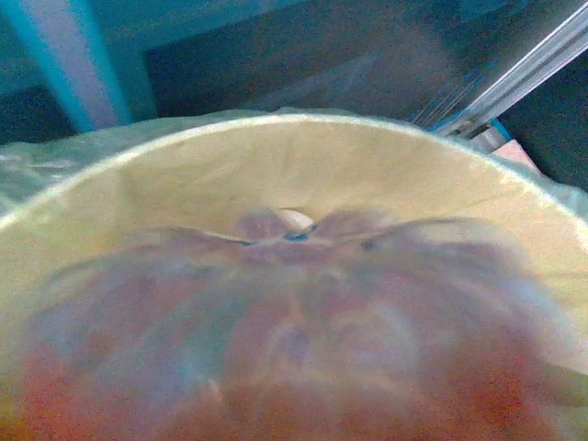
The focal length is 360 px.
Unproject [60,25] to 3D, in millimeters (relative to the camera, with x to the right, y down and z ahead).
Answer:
(-60, -50, 91)

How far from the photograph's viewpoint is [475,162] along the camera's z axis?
0.125 m

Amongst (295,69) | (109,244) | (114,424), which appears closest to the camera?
(114,424)

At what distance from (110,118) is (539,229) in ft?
0.546

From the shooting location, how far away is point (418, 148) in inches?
4.91

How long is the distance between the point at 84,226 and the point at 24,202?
2.1 cm

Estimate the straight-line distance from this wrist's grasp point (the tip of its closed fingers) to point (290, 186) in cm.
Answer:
7.3

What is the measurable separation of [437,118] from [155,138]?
47.7 cm

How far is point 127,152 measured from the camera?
96mm

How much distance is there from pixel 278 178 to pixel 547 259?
0.368 ft

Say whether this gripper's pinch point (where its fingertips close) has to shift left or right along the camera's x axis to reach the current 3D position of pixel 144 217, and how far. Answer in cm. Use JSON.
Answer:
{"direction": "left", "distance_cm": 5.4}

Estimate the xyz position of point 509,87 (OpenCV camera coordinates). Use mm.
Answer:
(302, -186, 497)

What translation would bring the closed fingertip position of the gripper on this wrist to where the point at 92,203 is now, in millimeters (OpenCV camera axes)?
(-59, -39, 8)

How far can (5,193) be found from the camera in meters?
0.085

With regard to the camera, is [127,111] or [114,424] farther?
[127,111]

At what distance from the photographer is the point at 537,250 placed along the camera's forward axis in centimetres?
14.2

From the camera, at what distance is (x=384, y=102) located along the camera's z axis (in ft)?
0.975

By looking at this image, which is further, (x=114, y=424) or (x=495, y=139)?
(x=495, y=139)

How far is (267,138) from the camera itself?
117 mm

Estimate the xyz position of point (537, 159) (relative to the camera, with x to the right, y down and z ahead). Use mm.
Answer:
(368, -92, 535)

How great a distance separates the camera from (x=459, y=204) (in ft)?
0.476

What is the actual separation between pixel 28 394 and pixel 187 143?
2.73 inches

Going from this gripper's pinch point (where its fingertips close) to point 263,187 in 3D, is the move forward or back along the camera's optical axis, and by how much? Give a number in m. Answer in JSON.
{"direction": "forward", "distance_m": 0.053}

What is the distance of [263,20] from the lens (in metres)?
0.131

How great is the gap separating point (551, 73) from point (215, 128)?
1.744 feet

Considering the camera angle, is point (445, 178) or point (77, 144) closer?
point (77, 144)

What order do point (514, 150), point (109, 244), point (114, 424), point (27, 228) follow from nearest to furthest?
point (114, 424), point (27, 228), point (109, 244), point (514, 150)
